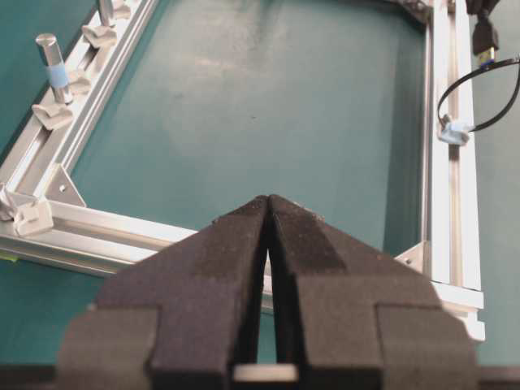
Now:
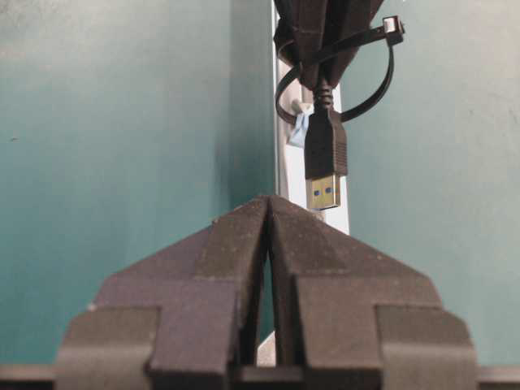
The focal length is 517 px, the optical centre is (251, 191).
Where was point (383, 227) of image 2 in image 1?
[493, 212]
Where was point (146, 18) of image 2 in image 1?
[341, 67]
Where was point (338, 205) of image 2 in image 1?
[478, 161]
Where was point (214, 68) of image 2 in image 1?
[383, 102]
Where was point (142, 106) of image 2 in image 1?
[335, 114]
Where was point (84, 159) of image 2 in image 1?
[296, 136]
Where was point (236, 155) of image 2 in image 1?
[394, 152]
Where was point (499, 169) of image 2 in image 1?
out of view
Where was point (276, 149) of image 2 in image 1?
[425, 149]
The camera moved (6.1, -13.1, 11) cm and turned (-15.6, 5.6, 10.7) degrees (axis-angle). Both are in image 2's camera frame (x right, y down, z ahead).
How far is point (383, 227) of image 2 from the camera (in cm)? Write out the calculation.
Match in image 1: (493, 212)
Lens distortion: small
With the camera's turn undone = (493, 212) rotated by (15.6, -5.6, -10.7) degrees = (428, 31)
Disparity in y = 31 - 227 = -196 px
Pixels from centre = 31 - 191 = -160 px
Depth = (focal length * move down - pixels from centre * move ahead) / disparity = (517 * (-13.1) - (-160) * 11) / (-196) = (-6772.7 - (-1760)) / (-196) = -5012.7 / (-196) = 25.6 cm
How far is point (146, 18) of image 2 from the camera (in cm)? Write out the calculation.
Match in image 1: (341, 67)
Lens distortion: small
With the camera's turn undone = (341, 67) rotated by (15.6, -5.6, -10.7) degrees = (256, -106)
Disparity in y = -106 - 18 = -124 px
Pixels from centre = -106 - 191 = -297 px
Depth = (focal length * move down - pixels from centre * move ahead) / disparity = (517 * (-13.1) - (-297) * 11) / (-124) = (-6772.7 - (-3267)) / (-124) = -3505.7 / (-124) = 28.3 cm
